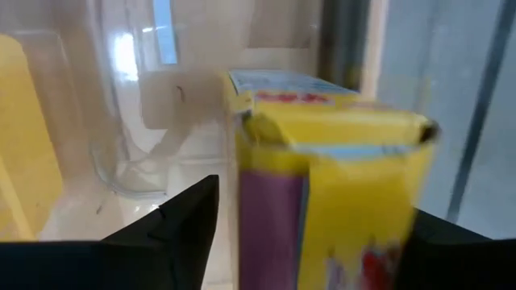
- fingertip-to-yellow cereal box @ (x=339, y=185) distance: 6 cm.
